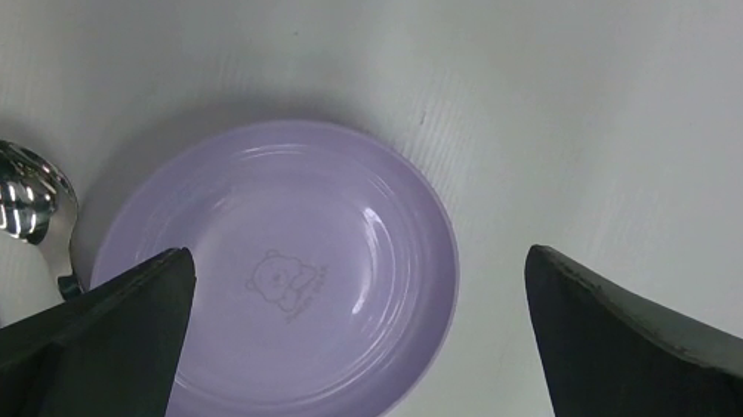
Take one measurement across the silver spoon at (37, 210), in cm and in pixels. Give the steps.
True size ≈ 3.6 cm
Opposite edges: (11, 235), (68, 183)
Apparent size = √((68 − 11)² + (235 − 183)²) = 77 px
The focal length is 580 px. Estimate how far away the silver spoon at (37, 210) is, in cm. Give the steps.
Distance from the camera = focal length × true size / apparent size = 580 × 3.6 / 77 = 27.1 cm
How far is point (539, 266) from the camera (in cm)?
13.7
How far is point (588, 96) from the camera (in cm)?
35.0
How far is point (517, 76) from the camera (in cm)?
33.5
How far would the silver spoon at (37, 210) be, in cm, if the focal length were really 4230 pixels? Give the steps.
Distance from the camera = focal length × true size / apparent size = 4230 × 3.6 / 77 = 197.8 cm
